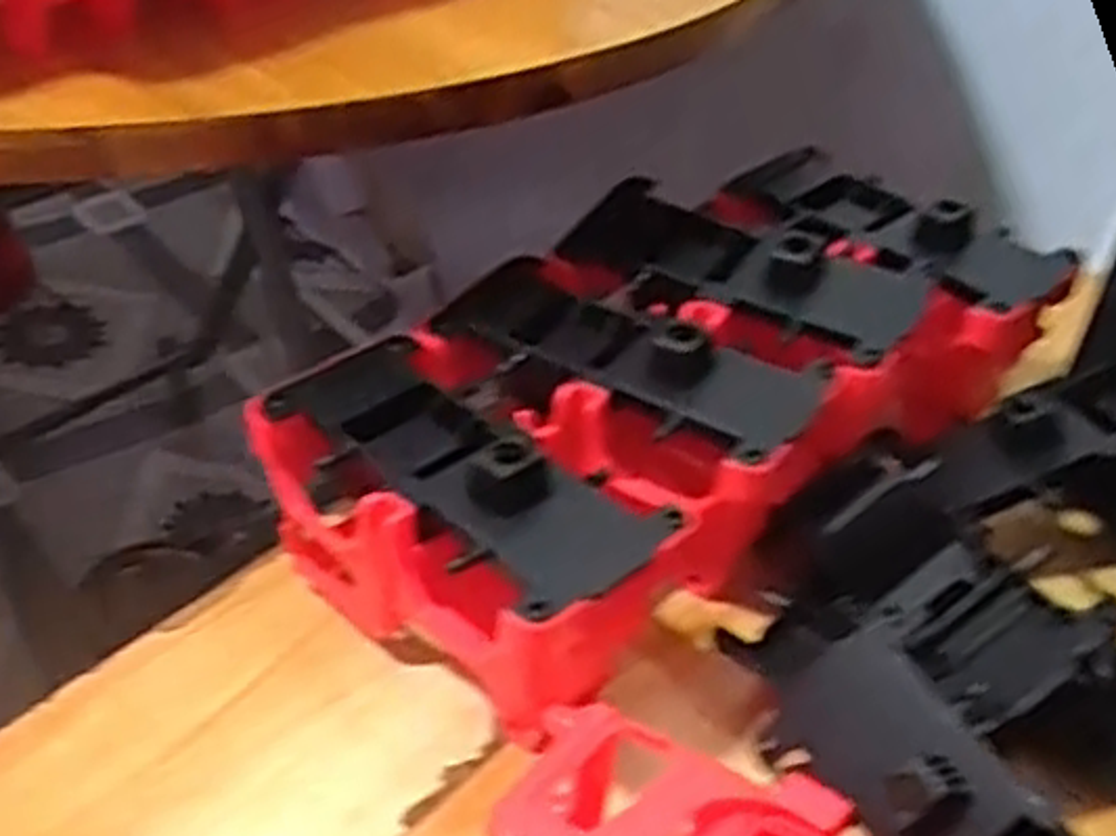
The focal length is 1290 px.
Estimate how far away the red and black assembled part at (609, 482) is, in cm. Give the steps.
Edge pixels: (369, 640), (962, 205)
Real size ~ 30.9 cm
Size in pixels = sqrt((962 - 369)**2 + (640 - 205)**2) = 735 px
Depth = focal length * real size / size in pixels = 1290 * 30.9 / 735 = 54.2 cm
